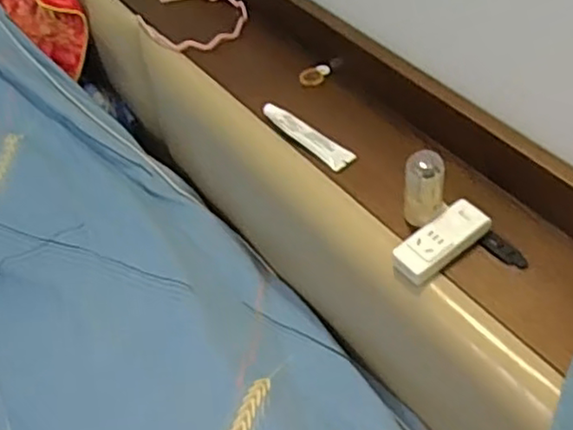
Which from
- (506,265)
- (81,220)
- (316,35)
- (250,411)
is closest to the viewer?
(506,265)

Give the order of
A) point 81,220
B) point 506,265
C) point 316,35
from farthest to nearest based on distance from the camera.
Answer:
point 81,220, point 316,35, point 506,265

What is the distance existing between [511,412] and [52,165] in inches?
28.83

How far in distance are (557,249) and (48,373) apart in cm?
56.3

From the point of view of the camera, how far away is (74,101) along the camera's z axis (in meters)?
1.038

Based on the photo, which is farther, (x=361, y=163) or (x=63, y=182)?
(x=63, y=182)

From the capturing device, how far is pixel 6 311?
85.8cm

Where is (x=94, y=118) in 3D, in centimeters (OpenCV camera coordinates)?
(-28.8, -14.5, 103.0)

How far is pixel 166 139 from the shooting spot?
1.004m

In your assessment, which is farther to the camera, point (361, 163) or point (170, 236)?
point (170, 236)

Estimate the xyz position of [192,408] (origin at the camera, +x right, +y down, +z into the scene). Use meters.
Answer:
(-0.097, 0.201, 0.687)

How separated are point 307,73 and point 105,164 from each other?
0.355 meters

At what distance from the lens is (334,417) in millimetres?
683

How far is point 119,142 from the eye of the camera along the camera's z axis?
1.009 meters

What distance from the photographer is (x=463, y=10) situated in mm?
624

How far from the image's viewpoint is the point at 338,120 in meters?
0.730

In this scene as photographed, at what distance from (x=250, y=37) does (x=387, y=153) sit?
275mm

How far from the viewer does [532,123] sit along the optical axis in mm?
599

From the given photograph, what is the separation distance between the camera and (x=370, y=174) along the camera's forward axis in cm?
68.4

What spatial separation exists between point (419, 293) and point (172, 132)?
0.519m

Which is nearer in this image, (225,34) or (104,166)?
(225,34)

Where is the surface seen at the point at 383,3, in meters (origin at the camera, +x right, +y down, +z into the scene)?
(0.104, -0.224, 0.710)

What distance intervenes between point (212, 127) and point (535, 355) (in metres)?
0.495
